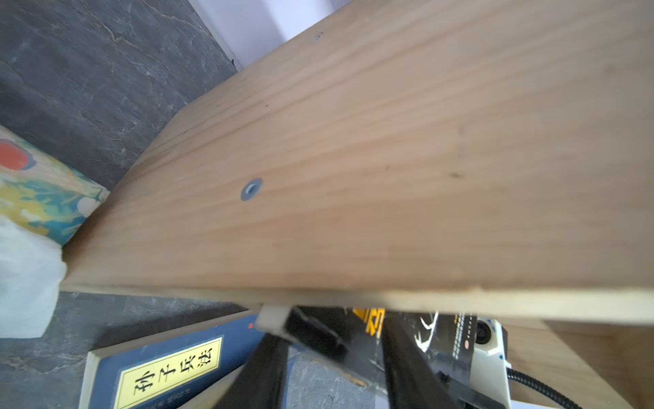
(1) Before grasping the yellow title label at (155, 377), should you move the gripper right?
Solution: Nope
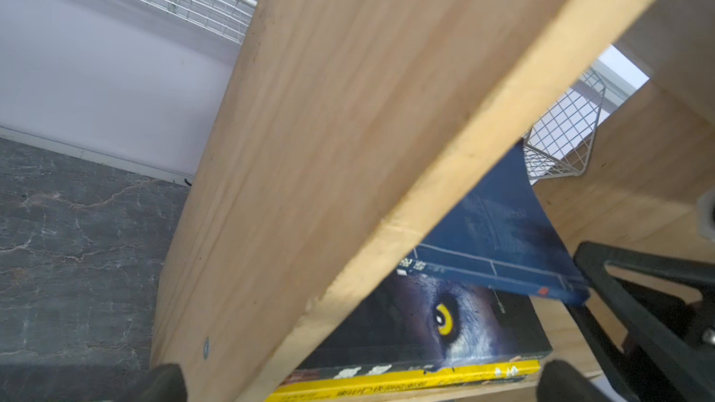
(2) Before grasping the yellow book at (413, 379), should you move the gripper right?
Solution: Yep
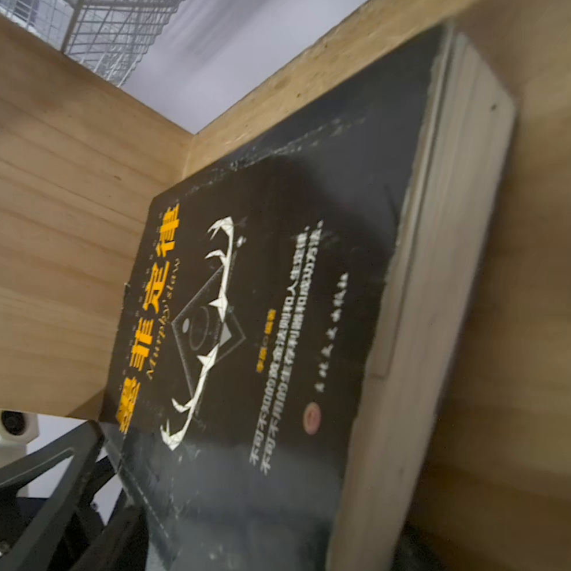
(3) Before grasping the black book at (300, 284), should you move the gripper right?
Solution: Yep
